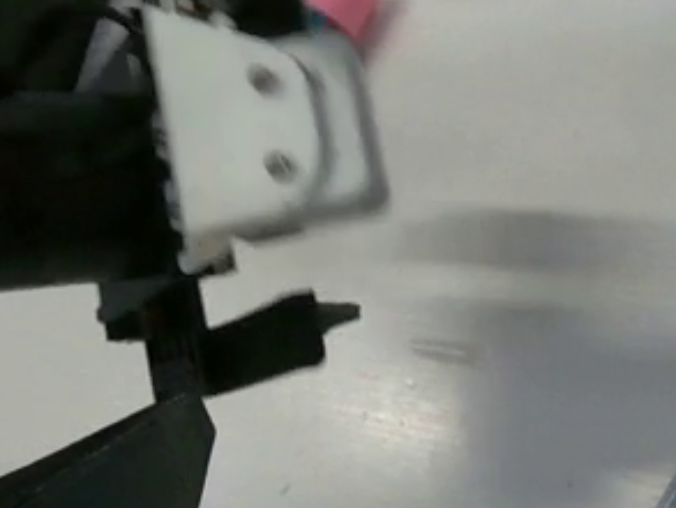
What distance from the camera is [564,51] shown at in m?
0.452

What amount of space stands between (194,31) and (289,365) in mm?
95

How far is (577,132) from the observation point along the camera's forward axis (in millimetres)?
433

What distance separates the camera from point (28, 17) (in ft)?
1.960

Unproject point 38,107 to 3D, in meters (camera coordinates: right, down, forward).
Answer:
(-0.078, -0.039, 0.260)

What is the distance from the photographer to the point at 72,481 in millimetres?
110

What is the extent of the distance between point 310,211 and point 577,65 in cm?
28.5

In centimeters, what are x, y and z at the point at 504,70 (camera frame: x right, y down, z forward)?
(8.6, -9.5, 46.7)

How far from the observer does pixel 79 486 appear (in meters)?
0.112

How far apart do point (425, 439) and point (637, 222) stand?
142mm

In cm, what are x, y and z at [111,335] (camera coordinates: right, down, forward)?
(-7.3, 2.7, 31.3)

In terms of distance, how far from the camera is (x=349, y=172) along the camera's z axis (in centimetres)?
20.3

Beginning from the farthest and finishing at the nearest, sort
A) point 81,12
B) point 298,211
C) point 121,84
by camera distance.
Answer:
point 81,12 > point 121,84 > point 298,211

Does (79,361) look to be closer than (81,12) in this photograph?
Yes

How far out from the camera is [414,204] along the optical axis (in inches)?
18.45

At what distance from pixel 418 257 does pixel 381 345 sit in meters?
0.048

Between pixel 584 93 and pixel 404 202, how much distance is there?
10.6 cm

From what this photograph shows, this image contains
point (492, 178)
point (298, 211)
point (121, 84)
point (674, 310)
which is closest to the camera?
point (298, 211)

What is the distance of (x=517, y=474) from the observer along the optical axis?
393mm

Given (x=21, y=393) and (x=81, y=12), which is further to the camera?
(x=81, y=12)

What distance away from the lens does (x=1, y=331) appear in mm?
595

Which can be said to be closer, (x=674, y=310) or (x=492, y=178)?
(x=674, y=310)

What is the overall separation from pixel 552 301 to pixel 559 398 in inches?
1.81
